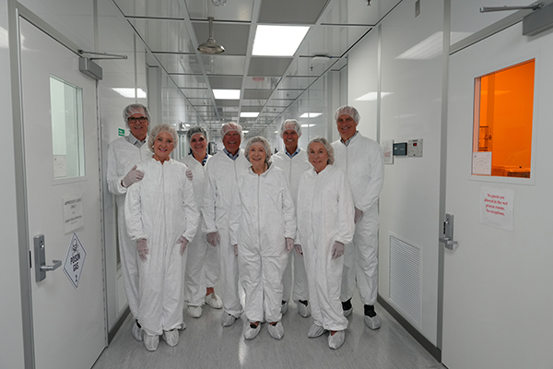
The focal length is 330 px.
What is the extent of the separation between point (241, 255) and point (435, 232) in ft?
4.58

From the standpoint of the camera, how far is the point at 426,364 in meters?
2.25

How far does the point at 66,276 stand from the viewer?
6.20 feet

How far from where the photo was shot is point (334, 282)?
2424 millimetres

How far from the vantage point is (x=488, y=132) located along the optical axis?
1834 mm

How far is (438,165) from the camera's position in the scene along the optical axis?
7.34 ft

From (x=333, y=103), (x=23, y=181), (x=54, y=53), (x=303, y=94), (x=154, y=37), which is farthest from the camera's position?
(x=303, y=94)

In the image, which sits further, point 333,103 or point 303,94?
point 303,94

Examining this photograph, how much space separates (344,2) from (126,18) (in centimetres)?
185

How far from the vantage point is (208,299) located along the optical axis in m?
3.27

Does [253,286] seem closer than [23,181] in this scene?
No

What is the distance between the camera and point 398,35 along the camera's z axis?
2760 mm

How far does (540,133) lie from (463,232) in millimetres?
738

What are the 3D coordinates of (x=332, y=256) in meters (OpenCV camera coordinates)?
(0.40, 0.52, 2.40)

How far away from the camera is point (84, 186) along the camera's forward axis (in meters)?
2.10

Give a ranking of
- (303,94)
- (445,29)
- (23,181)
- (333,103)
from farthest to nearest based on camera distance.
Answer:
1. (303,94)
2. (333,103)
3. (445,29)
4. (23,181)

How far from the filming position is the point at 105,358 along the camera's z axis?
236 centimetres

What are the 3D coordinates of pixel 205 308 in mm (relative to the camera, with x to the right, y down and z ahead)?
(-683, 1186, 3201)

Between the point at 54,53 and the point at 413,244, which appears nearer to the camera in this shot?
the point at 54,53

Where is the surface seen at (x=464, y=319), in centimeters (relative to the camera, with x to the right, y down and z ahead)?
(112, 81, 201)

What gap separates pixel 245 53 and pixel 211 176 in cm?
172

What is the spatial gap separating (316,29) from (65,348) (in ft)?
10.1

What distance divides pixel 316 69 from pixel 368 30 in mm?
1293
